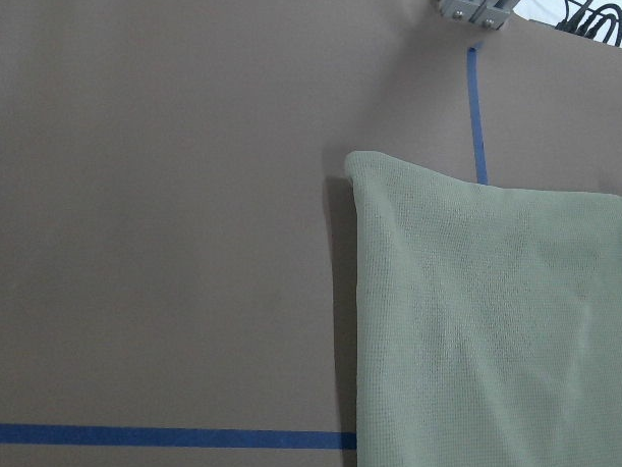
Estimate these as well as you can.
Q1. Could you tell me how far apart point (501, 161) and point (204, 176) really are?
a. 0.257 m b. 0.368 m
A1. a. 0.257 m

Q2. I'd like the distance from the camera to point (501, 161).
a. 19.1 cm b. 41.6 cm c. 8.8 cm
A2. b. 41.6 cm

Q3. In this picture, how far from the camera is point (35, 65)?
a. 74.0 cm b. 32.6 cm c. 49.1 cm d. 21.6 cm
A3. b. 32.6 cm

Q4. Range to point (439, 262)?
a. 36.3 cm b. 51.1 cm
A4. a. 36.3 cm

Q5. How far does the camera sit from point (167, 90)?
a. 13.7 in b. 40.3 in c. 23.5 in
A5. a. 13.7 in

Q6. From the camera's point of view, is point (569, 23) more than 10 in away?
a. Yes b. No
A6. a. Yes

